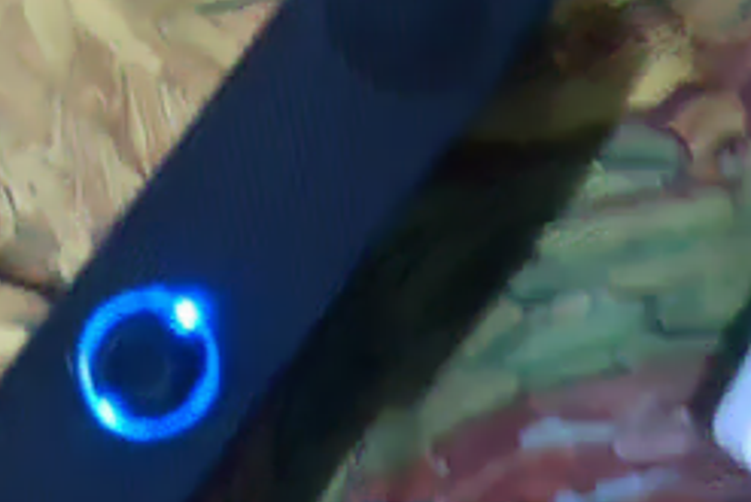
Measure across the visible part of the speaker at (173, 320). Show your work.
True size ~ 5.6 cm
Edge pixels: (91, 259), (266, 391)
Size in the image = sqrt((266 - 91)**2 + (391 - 259)**2) = 219 px
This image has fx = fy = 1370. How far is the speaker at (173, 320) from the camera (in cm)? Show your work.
Distance = focal length * true size / size in the image = 1370 * 5.6 / 219 = 35.0 cm
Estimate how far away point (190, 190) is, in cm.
35.0
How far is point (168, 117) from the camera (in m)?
0.404
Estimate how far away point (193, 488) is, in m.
0.346
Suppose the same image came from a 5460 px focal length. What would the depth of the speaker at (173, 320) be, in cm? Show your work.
Distance = focal length * true size / size in the image = 5460 * 5.6 / 219 = 139.6 cm
